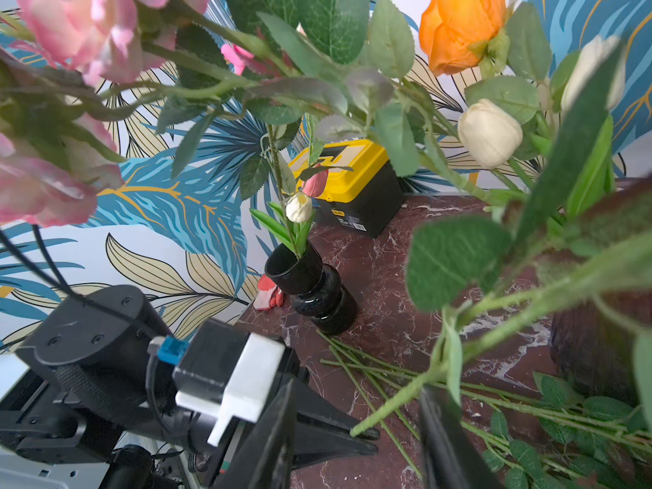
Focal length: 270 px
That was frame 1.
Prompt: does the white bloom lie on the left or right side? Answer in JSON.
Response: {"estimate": "right"}

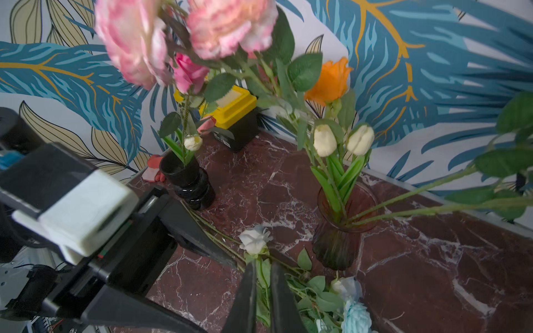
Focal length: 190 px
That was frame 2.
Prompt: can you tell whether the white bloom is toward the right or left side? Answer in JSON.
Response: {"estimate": "right"}

